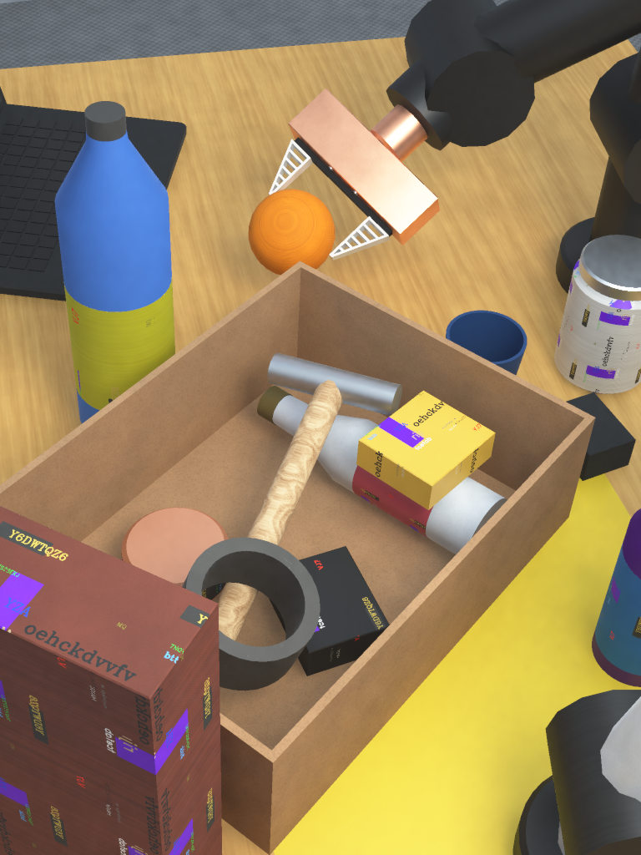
Estimate how far the surface at x=605, y=219 lies from the surface at x=571, y=176 in the physical scene. Give it in metres. -> 0.216 m
In this image, which is closer: the surface at x=605, y=219 or the bottle near x=114, y=262? -> the bottle near x=114, y=262
Which is at less depth: the box near x=425, y=449 or the surface at x=329, y=251? -> the box near x=425, y=449
what depth is the hammer near x=302, y=455 at
Give it in metres. -> 1.069 m
Let me know the depth of the surface at x=571, y=176. Give it in metres. -> 1.506 m
Identify the one closer to the camera: the surface at x=355, y=115 or the surface at x=411, y=440. -> the surface at x=411, y=440
